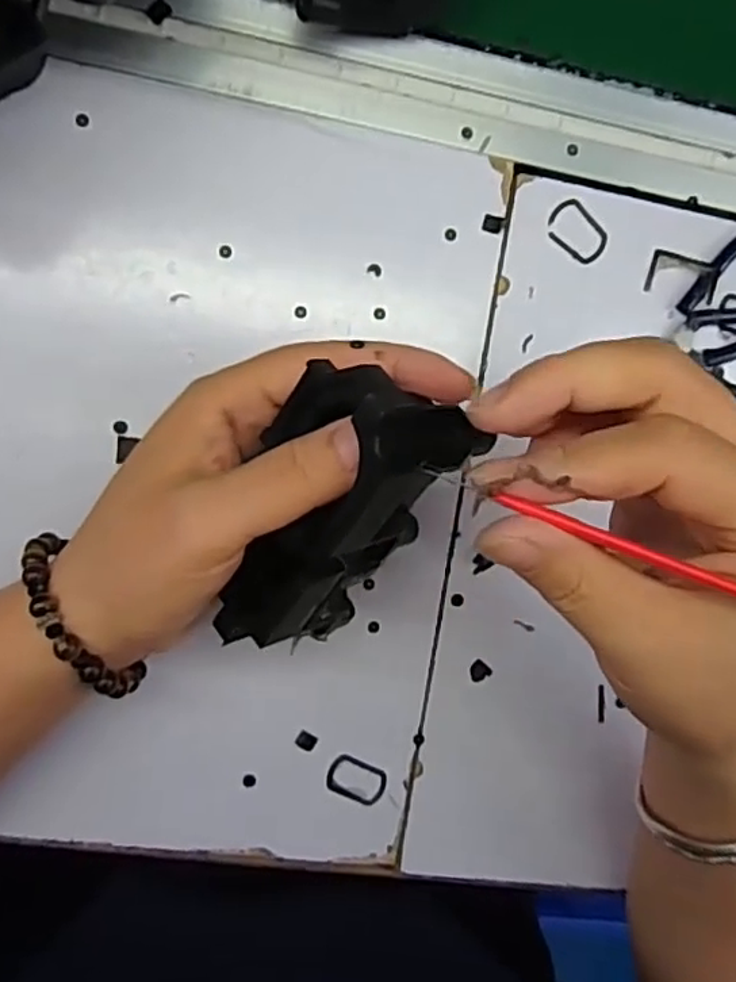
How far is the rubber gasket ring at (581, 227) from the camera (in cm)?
32.2
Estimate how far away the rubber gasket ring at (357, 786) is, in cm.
32.8
